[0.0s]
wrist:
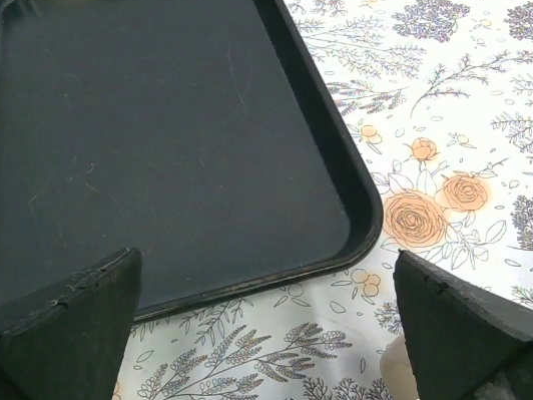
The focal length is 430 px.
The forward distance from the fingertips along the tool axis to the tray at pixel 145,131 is 14.6 cm.
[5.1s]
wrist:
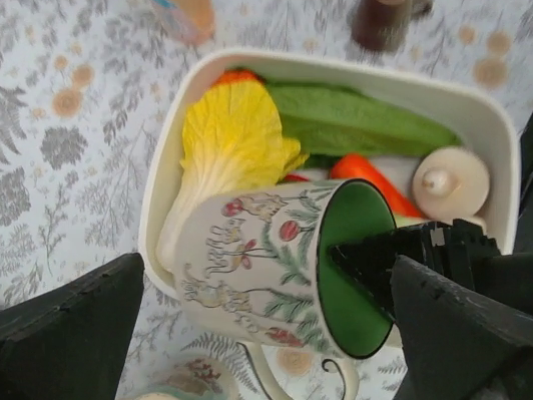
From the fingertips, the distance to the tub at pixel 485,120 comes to 38.1 cm.
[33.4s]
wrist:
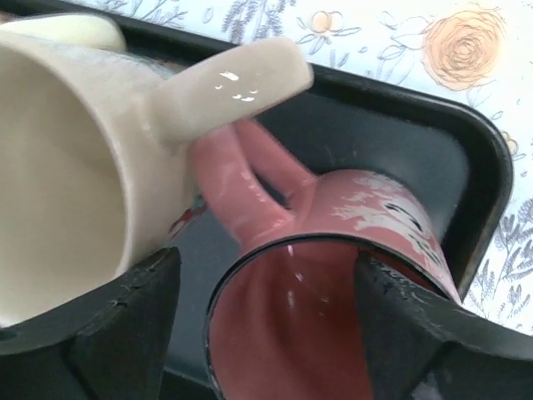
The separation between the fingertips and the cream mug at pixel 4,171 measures 10.5 cm.
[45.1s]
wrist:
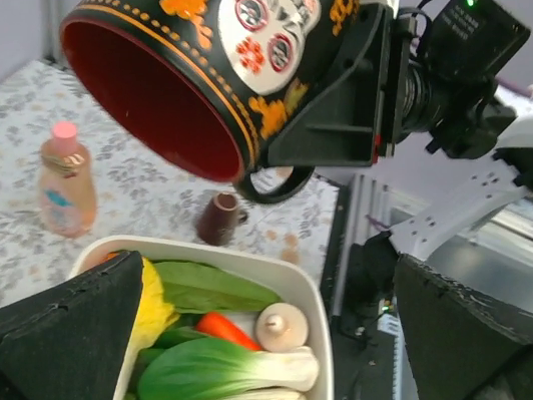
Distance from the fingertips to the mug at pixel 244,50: 8.4 cm.
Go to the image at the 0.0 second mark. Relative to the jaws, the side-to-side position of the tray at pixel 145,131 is 8.3 cm left.
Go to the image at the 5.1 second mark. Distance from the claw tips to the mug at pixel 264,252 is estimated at 7.6 cm.
